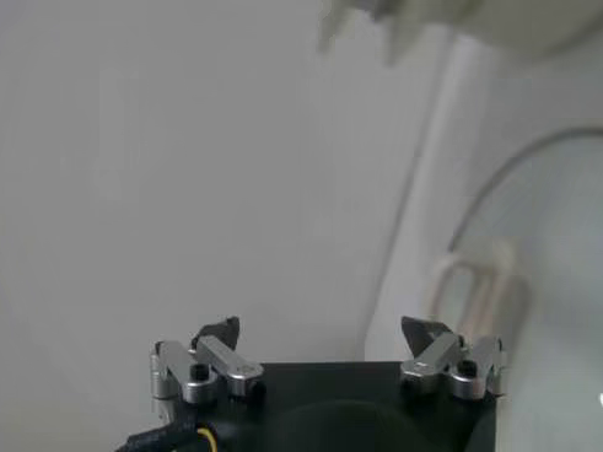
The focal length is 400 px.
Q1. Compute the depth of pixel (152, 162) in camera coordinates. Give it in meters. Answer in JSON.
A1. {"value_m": 0.634}

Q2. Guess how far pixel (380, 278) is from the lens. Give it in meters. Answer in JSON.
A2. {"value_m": 0.661}

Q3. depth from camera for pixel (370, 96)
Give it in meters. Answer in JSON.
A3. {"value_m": 0.626}

